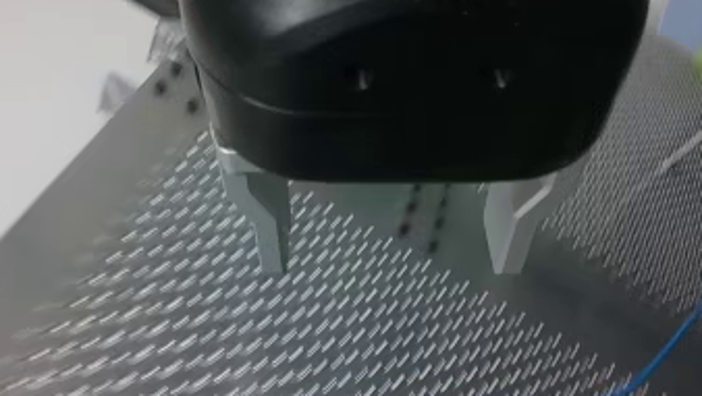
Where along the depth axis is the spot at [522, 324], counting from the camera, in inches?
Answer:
About 21.9 in.
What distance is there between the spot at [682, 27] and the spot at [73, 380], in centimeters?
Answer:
The distance is about 140.6 cm.
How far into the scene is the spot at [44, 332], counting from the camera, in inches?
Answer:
14.5 in.
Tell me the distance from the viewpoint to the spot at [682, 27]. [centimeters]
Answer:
137.0 cm or so.
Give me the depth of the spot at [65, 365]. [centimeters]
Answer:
Looks like 36.1 cm.
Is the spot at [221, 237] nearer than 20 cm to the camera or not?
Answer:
No
